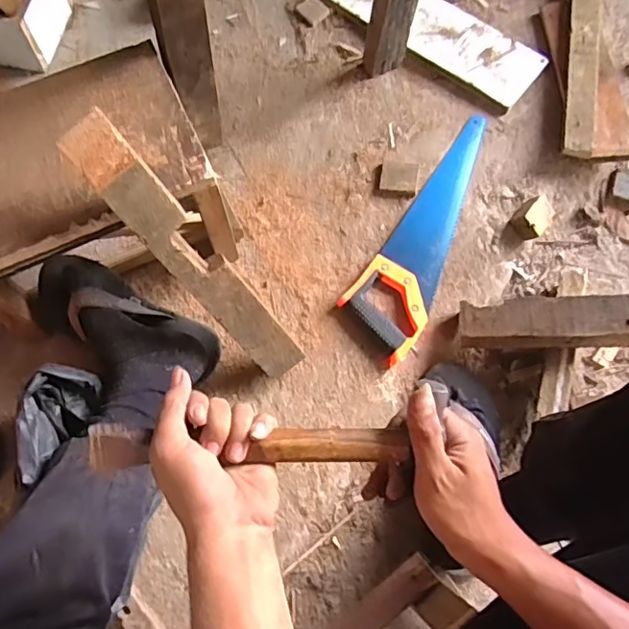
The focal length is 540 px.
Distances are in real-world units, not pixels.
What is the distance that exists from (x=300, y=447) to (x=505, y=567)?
156mm

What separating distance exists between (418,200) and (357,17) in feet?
1.18

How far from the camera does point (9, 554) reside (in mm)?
483

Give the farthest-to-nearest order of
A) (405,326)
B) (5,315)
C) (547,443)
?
(405,326)
(5,315)
(547,443)

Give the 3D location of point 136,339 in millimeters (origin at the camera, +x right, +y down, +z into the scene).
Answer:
(-225, 32, 671)

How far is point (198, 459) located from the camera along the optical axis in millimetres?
353

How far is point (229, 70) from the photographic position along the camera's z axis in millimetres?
937

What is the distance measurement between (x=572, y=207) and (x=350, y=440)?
2.226 ft

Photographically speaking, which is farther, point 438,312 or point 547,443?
point 438,312

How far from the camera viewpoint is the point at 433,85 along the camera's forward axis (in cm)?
93.1

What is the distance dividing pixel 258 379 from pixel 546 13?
0.80 metres

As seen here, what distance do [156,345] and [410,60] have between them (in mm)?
644

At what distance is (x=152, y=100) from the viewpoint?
646mm

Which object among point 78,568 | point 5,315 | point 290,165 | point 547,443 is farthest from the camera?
point 290,165

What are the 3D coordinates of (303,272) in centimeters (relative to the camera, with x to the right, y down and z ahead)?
(-1.8, -6.2, 81.0)

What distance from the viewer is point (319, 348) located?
771 millimetres

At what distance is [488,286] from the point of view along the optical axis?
0.82 metres

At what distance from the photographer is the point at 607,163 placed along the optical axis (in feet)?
2.97

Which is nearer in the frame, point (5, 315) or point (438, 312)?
point (5, 315)

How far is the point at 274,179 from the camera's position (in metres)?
0.86

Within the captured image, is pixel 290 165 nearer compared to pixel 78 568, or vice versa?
pixel 78 568

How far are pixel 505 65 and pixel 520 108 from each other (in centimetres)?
8.1

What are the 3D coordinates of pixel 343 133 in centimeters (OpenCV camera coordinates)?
(4.5, -29.3, 89.3)
